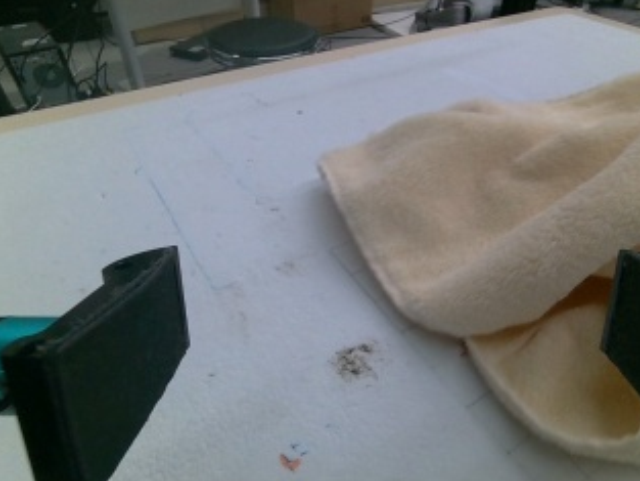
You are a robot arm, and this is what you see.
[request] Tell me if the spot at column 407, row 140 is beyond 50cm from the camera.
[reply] No.
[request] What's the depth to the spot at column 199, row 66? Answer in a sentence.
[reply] From where the picture was taken, the spot at column 199, row 66 is about 216.0cm away.
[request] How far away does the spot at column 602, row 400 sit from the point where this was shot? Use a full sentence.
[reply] The distance between the camera and the spot at column 602, row 400 comes out to 18.4cm.
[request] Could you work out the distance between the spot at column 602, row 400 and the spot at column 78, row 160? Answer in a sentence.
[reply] The distance separating the spot at column 602, row 400 and the spot at column 78, row 160 is roughly 37.4cm.
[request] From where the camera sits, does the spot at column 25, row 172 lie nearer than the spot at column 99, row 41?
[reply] Yes.
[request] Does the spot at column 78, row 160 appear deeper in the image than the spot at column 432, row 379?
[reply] Yes.
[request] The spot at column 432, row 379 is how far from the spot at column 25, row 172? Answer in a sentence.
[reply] The vector from the spot at column 25, row 172 to the spot at column 432, row 379 has a length of 32.3cm.
